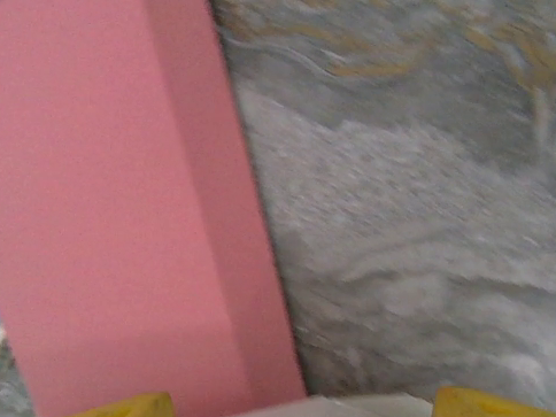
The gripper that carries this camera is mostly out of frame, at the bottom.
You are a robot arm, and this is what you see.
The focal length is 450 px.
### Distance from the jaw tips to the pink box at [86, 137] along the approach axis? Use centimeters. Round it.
9

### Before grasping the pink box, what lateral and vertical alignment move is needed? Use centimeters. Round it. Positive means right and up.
[-8, +4]

